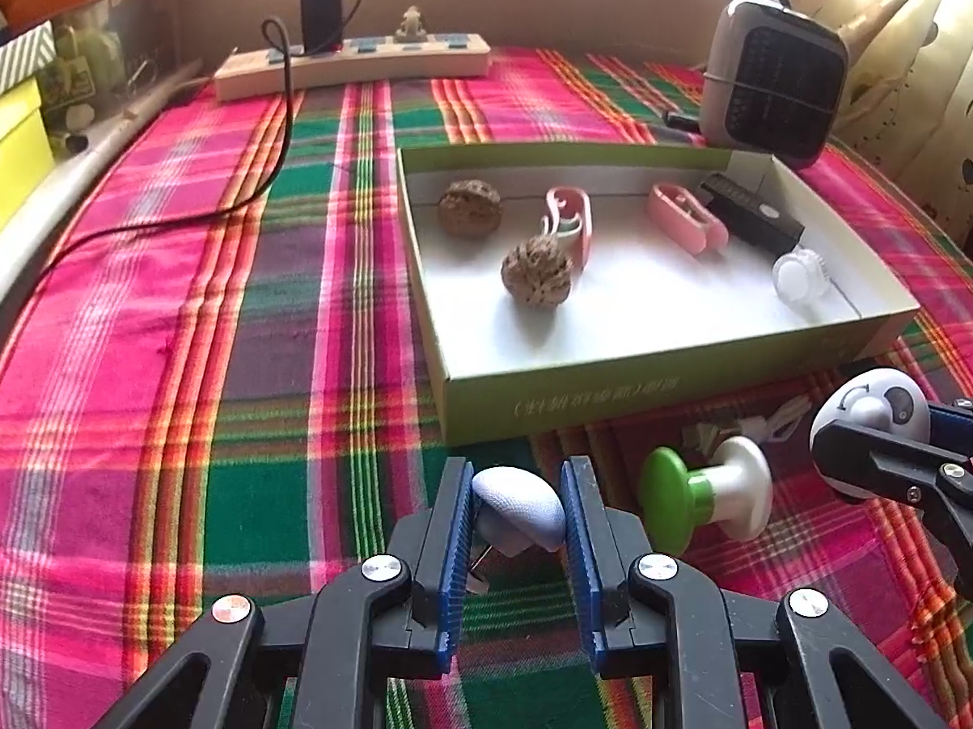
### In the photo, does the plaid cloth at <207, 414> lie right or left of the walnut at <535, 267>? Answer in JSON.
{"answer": "left"}

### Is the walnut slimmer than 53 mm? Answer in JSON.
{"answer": true}

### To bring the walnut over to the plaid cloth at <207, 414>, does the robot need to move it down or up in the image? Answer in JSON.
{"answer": "down"}

